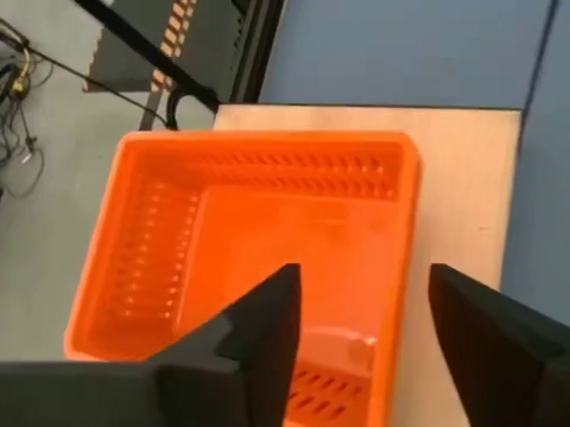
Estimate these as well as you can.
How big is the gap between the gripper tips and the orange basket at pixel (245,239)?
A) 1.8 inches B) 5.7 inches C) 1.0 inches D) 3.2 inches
B
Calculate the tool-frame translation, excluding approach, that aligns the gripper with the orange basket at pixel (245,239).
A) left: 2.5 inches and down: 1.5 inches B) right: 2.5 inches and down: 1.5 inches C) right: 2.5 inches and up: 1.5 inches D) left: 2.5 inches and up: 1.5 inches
A
